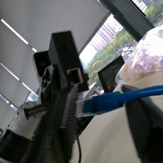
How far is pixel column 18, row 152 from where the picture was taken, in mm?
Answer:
226
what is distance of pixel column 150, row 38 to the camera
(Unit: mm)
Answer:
454
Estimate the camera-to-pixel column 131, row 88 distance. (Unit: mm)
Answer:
89
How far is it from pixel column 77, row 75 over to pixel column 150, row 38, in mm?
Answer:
435
